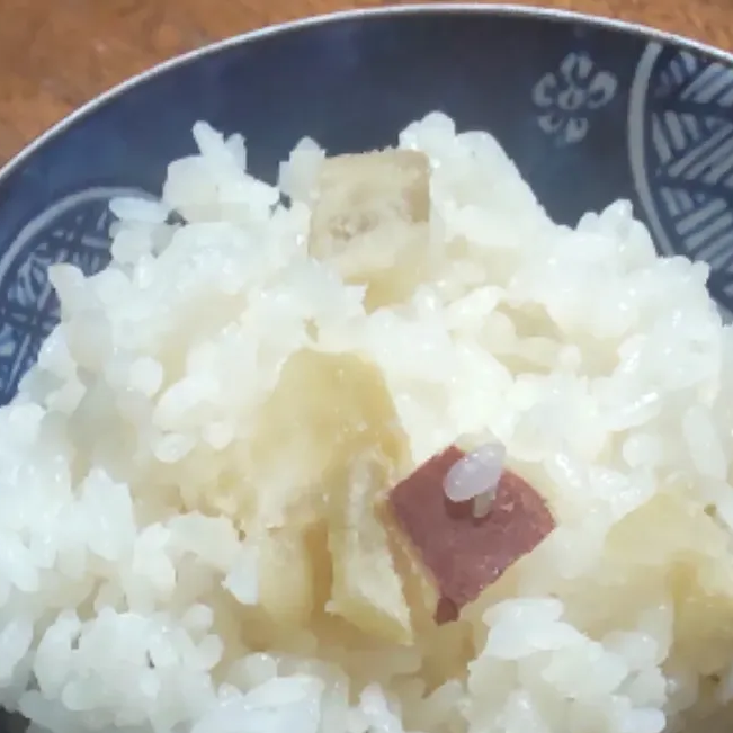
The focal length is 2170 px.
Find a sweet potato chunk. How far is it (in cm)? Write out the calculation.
Pixel: (463, 533)
Edge pixels: (393, 515), (537, 544)
Apparent size = √((537 − 393)² + (544 − 515)²) = 147 px
Actual size ≈ 1.5 cm
Distance from the camera = focal length × actual size ÷ apparent size = 2170 × 1.5 ÷ 147 = 22.1 cm
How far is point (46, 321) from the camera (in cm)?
25.8
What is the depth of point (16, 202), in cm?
25.1
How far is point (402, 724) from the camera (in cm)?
22.5
